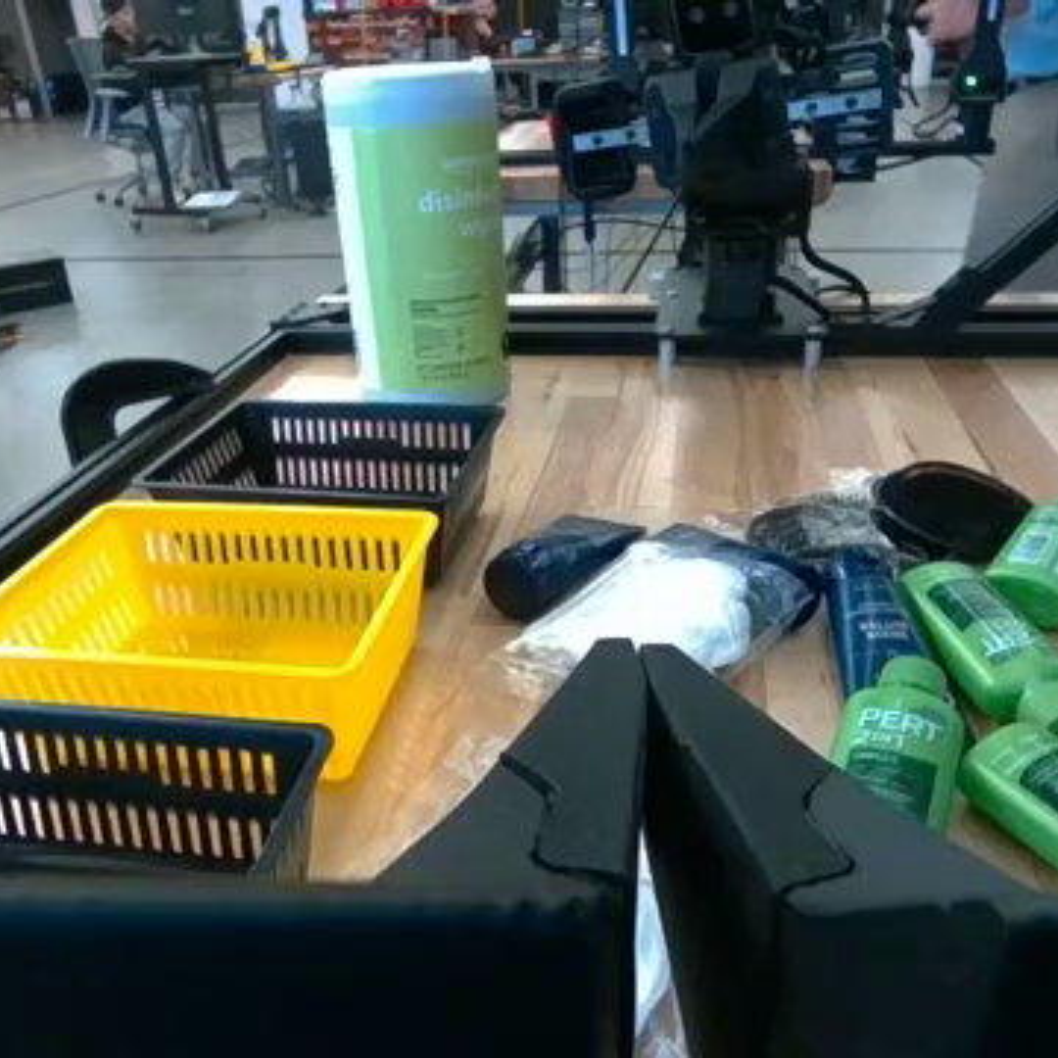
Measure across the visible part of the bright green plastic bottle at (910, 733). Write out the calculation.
Actual size ~ 3.9 cm
Opposite edges: (849, 700), (960, 760)
Size in pixels = sqrt((960 - 849)**2 + (760 - 700)**2) = 126 px
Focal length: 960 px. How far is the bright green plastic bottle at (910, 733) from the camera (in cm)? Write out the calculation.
Depth = focal length * actual size / size in pixels = 960 * 3.9 / 126 = 29.7 cm
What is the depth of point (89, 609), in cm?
39.3
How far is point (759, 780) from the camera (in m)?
0.072
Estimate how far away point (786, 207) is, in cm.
66.5
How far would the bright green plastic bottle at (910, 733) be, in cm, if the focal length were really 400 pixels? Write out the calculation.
Depth = focal length * actual size / size in pixels = 400 * 3.9 / 126 = 12.4 cm
